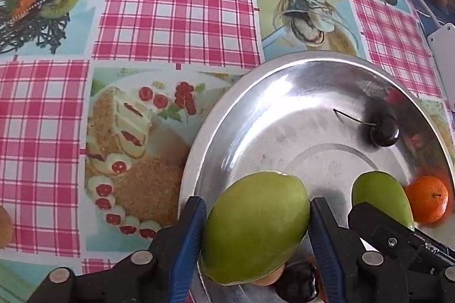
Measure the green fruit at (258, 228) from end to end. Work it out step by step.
True span ≈ 3.9 cm
Endpoints: (204, 228), (307, 228)
Span in pixels = 307 − 204 = 103 px
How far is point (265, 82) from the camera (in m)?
0.172
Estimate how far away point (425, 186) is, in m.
0.196
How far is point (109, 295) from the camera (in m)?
0.057
